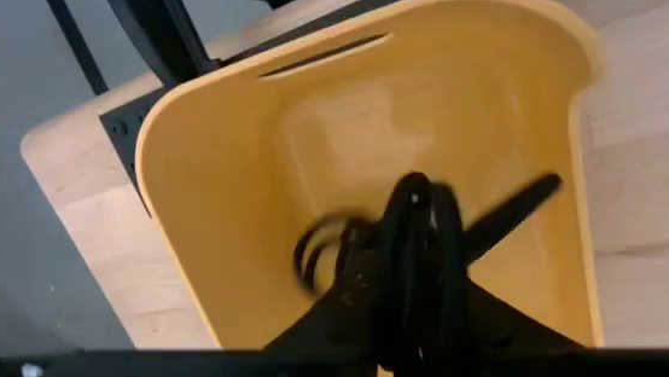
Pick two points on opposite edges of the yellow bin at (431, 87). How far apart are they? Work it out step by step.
Real size ≈ 15.1 cm
Edges: (138, 169), (581, 165)
Size in the image = √((581 − 138)² + (169 − 165)²) = 443 px
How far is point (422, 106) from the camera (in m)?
0.18
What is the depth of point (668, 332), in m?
0.18
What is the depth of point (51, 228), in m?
1.60
